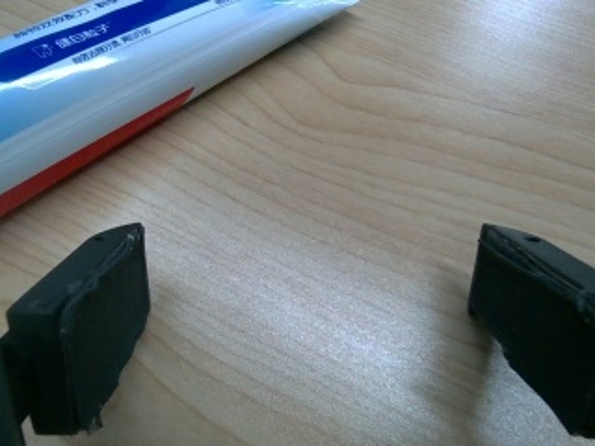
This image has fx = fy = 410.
Determine whether the tube at (49,103) or the spot at pixel (393,205) is closer to the camera.
=> tube at (49,103)
Could you estimate how far the spot at pixel (39,144) is from the camera in mm?
=> 99
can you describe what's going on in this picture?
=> a gripper's two black fingers are open over a light wood-grain surface, with nothing between them. a shiny printed tube lies at the upper left, partly cut off by the edge of the photo.
Distance from camera to the spot at pixel (261,60) minus distance to the spot at pixel (367,227): what is it in mm?
=> 30
How far is the spot at pixel (112,264) from me, looking through this camera in mm?
=> 71
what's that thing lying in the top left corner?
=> it looks like a tube of toothpaste with chinese writing on it.
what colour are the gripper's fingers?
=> black
